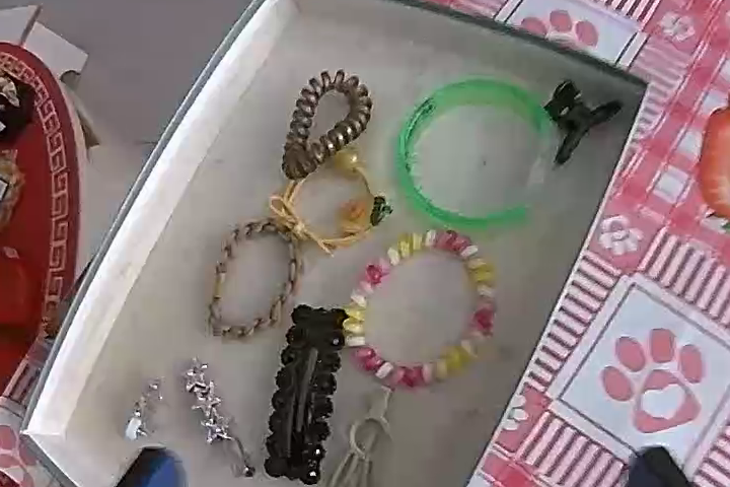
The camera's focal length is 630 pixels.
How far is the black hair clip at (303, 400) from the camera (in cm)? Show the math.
Real span ~ 8.0 cm
Endpoints: (289, 479), (320, 307)
Span in the image = sqrt((320 - 289)**2 + (479 - 307)**2) = 175 px
Depth = focal length * real span / span in the image = 630 * 8.0 / 175 = 28.8 cm
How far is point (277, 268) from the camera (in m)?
0.30
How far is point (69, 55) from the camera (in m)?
1.08
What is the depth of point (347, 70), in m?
0.32
